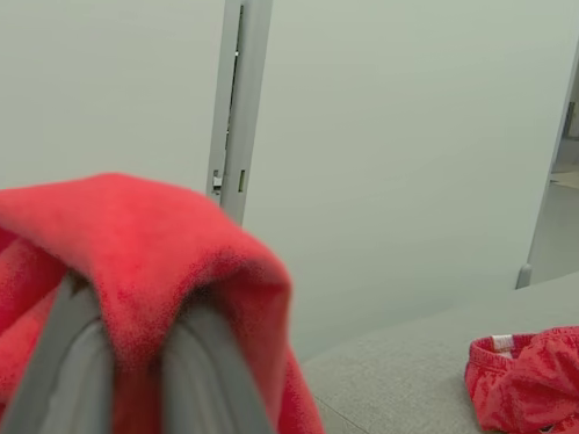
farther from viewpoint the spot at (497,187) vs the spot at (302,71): The spot at (497,187).
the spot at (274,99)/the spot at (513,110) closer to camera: The spot at (274,99).
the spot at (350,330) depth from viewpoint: 46in.
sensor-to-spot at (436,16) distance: 42in.
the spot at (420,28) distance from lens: 42in.
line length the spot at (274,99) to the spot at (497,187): 27in.
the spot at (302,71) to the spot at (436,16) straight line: 13in.
